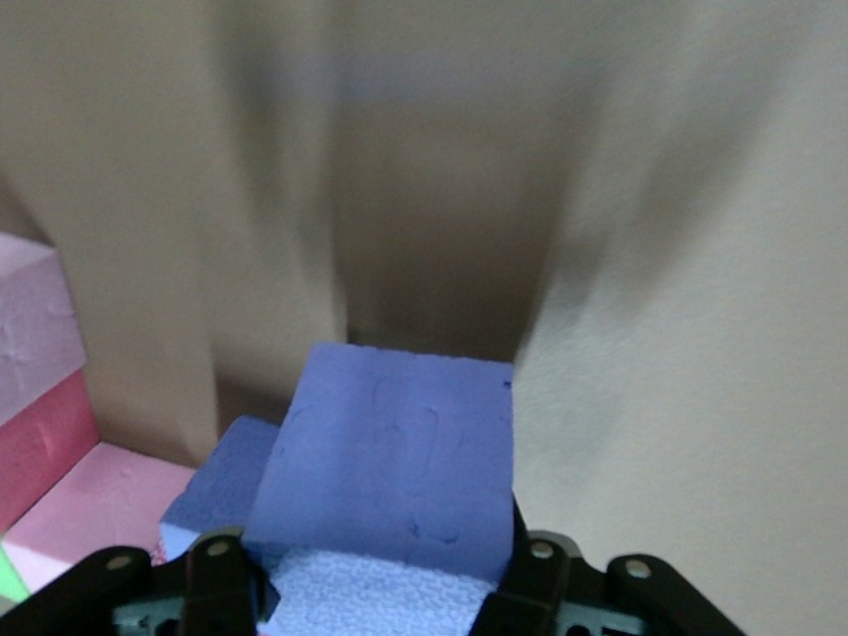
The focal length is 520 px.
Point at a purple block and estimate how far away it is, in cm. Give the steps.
Location: (390, 463)
Edges: (272, 450), (511, 470)
Apparent size = √((511 − 272)² + (470 − 450)²) = 240 px
True size ≈ 5.7 cm
Depth = focal length × true size ÷ apparent size = 520 × 5.7 ÷ 240 = 12.3 cm
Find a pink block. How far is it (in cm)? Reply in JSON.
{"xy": [110, 502], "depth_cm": 24.4}
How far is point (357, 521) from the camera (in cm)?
10.9
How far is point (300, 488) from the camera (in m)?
0.12
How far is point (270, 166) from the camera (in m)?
0.16
